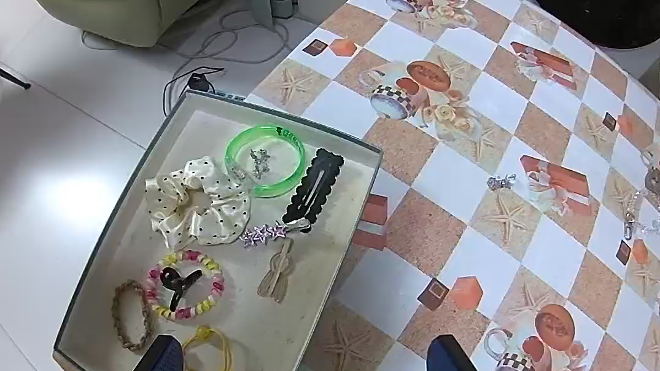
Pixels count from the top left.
What does the dotted cream scrunchie measure across? (in centimeters)
about 9.1 cm
Can you tell how far the dotted cream scrunchie is from the camera? (in centimeters)
about 32.0 cm
